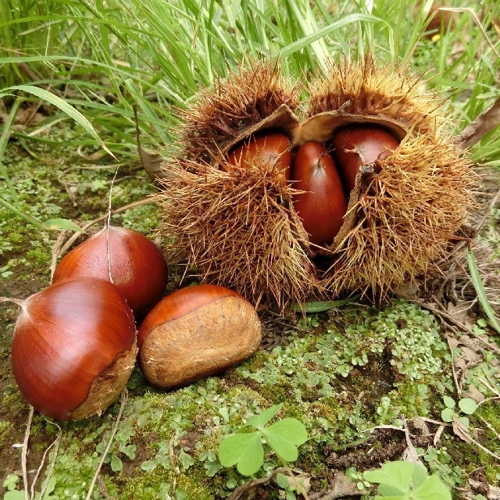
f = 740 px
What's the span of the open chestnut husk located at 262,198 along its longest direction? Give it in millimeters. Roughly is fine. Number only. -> 85
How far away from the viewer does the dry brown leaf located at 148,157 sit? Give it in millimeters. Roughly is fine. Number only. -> 250
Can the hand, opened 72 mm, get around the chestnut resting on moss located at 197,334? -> yes
